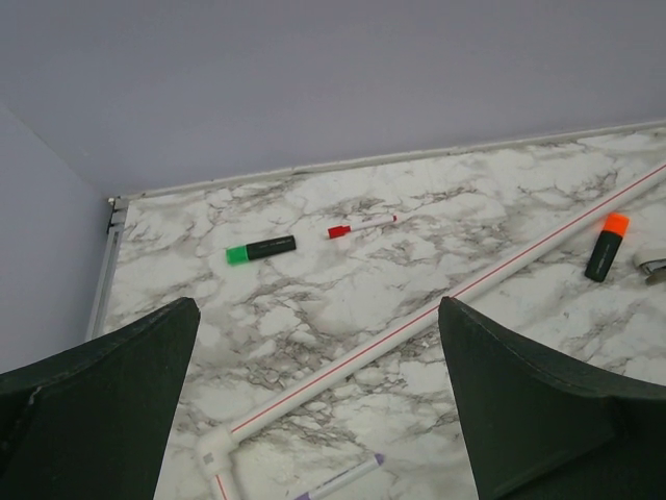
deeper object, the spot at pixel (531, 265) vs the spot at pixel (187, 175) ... spot at pixel (187, 175)
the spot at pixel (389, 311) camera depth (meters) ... 0.55
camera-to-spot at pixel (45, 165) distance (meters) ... 0.60
